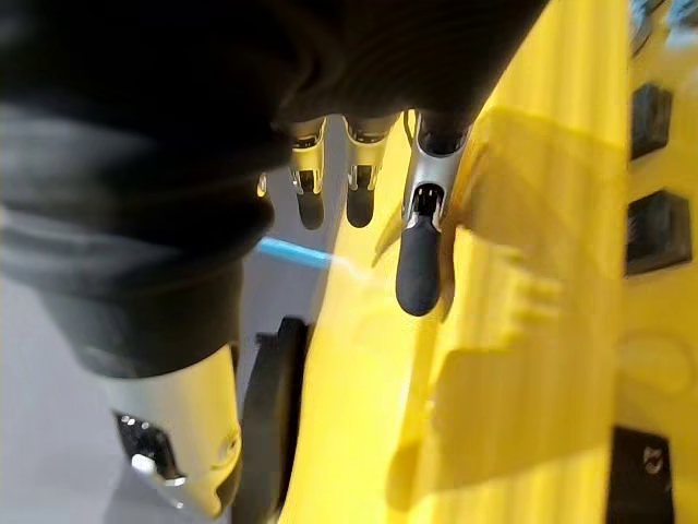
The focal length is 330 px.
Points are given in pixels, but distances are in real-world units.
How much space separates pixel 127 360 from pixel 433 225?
9.2 cm

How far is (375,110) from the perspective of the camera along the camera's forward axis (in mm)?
66

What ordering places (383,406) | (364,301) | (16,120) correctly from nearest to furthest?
(16,120)
(383,406)
(364,301)

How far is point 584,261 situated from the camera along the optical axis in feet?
0.381

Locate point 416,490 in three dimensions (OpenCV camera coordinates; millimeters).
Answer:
(25, 70, 107)

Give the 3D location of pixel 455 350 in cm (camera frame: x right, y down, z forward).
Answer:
(3.7, 2.5, 10.6)

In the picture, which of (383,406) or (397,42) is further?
(383,406)

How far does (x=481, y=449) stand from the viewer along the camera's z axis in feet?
0.348

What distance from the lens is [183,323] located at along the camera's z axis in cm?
6.3

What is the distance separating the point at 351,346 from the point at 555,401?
105 millimetres

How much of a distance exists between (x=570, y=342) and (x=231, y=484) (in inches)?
4.80

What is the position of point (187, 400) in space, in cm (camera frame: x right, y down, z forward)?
(-3.6, 2.9, 7.7)

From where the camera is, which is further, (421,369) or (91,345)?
(421,369)

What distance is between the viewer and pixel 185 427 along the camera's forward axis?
82mm

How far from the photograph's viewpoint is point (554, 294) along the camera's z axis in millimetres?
115

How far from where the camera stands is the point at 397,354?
123mm

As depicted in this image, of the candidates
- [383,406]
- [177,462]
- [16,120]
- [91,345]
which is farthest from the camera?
[383,406]

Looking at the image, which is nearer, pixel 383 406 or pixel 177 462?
pixel 177 462

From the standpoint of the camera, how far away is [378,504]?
0.373 feet

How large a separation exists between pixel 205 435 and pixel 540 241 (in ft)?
0.407

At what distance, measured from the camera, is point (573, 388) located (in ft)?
0.361

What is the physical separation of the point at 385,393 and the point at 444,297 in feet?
0.152

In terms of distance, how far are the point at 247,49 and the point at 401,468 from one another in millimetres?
121
